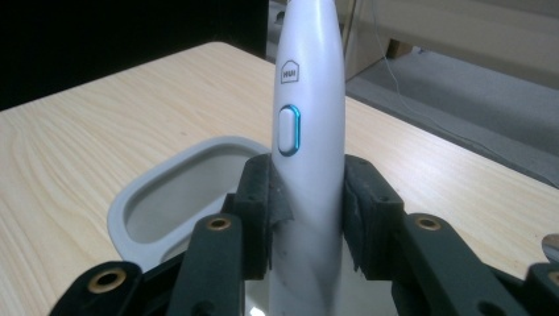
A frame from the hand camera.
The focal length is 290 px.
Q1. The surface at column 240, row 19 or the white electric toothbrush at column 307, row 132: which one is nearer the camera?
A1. Going with the white electric toothbrush at column 307, row 132.

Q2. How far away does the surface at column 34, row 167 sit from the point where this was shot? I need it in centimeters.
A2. 27.7 cm or so.

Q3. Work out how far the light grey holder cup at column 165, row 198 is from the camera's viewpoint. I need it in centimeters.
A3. Estimated at 13.4 cm.

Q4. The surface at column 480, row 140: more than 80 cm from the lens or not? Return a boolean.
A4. True

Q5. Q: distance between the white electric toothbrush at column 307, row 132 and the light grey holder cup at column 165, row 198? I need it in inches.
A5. It's about 3.2 in.

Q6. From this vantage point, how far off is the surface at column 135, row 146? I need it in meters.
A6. Maybe 0.305 m.

